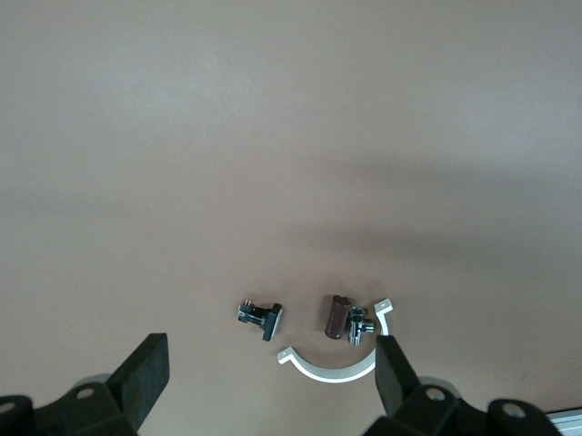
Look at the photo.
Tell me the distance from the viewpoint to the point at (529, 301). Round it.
The point at (529, 301) is at a depth of 54 centimeters.
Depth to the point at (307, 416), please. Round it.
Along the camera's viewing axis, the point at (307, 416) is 61 centimeters out.
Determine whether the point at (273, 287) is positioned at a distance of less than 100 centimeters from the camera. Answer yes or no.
Yes.
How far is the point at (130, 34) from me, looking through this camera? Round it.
The depth of the point at (130, 34) is 46 centimeters.
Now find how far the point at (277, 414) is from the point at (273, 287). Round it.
A string stretched from the point at (273, 287) to the point at (277, 414) would measure 24 centimeters.
